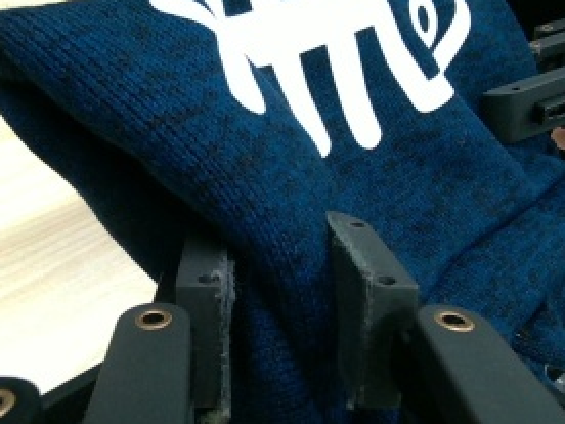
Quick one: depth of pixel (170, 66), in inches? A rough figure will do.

3 in

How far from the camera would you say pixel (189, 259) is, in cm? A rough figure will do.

8 cm

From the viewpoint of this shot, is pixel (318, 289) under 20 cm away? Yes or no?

Yes

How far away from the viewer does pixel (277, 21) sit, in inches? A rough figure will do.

5 in

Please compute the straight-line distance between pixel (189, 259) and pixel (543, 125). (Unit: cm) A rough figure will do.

18 cm

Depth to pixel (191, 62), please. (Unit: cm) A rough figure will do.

8 cm

